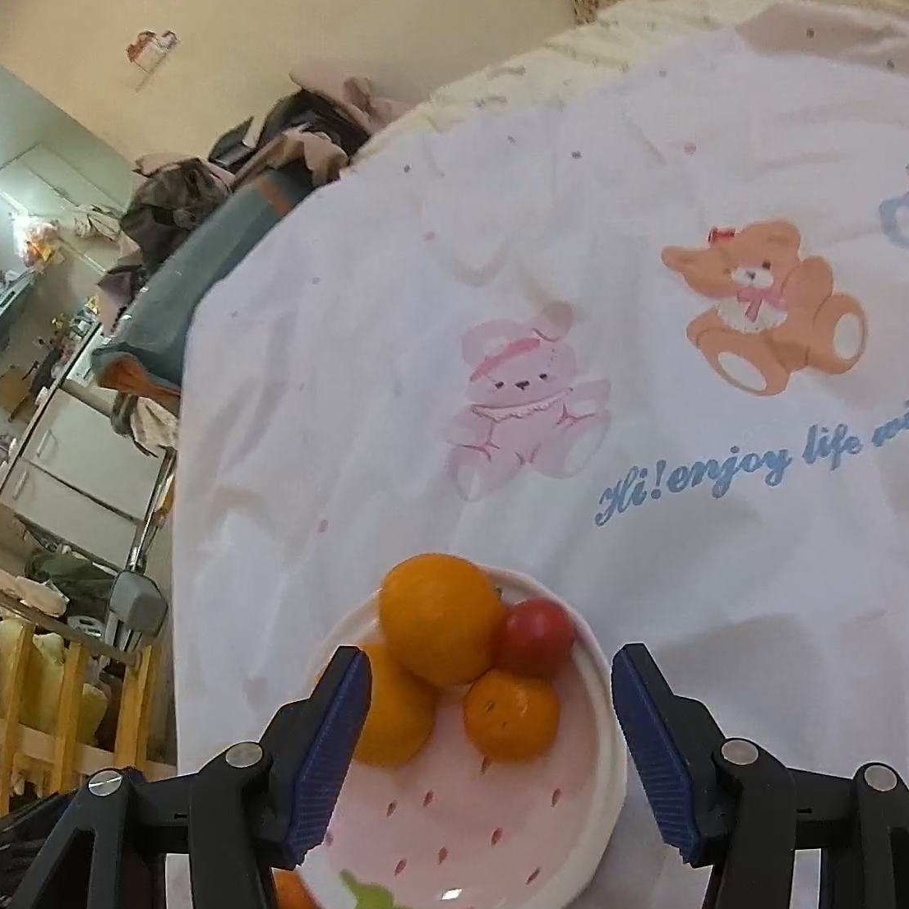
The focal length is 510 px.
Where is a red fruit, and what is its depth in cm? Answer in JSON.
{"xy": [536, 634], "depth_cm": 20.0}
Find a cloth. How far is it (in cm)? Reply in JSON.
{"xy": [874, 523], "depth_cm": 16.2}
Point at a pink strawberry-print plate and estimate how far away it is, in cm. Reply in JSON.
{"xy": [445, 857], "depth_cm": 20.6}
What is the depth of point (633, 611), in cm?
20.7
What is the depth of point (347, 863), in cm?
21.4
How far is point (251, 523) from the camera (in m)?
0.387
